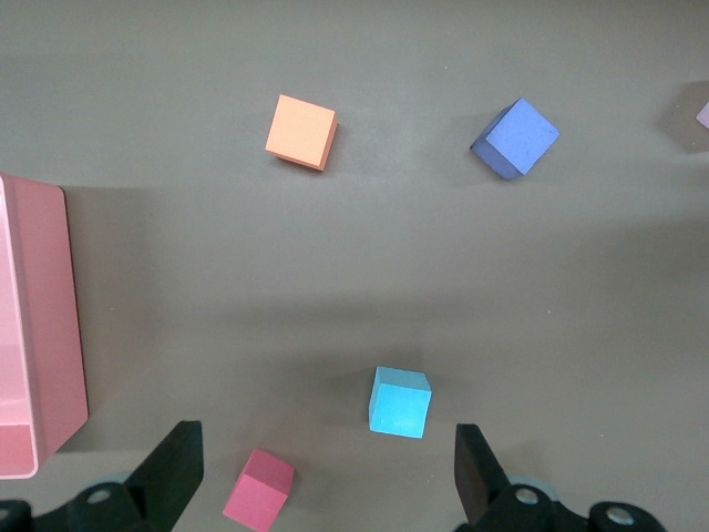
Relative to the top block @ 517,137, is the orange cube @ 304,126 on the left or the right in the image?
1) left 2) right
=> 1)
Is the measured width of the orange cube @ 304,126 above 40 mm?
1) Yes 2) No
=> 1)
